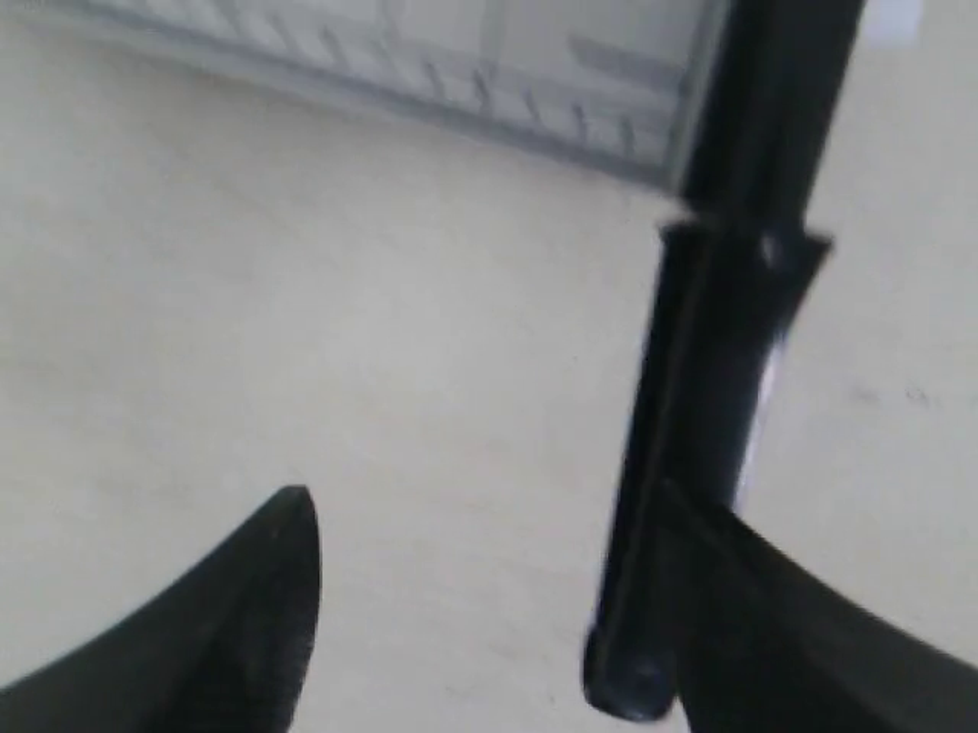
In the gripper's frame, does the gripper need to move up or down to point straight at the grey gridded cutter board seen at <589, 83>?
up
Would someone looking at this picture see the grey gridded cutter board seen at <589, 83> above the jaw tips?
yes
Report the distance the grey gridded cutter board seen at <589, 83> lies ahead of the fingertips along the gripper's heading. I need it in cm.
6.3 centimetres
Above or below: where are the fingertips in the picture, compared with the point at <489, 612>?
above
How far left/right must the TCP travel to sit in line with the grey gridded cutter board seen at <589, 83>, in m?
right: 0.022 metres
